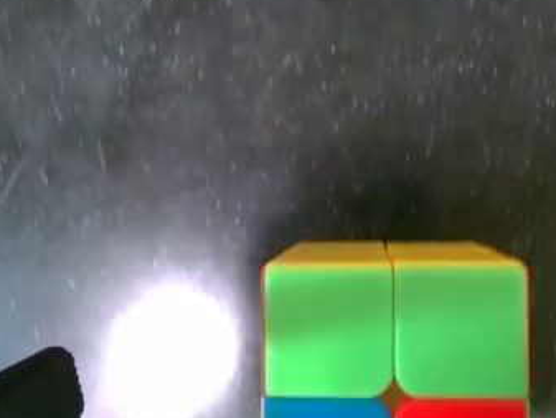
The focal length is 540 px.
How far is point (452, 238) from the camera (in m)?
0.150
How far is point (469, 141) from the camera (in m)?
0.150
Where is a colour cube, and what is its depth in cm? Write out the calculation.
Position in the image: (395, 405)
Endpoints: (264, 365), (527, 365)
Span in the image = 527 − 264 = 263 px
Real span ≈ 4.7 cm
Distance from the camera = focal length × real span / span in the image = 540 × 4.7 / 263 = 9.7 cm
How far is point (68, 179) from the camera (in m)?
0.160
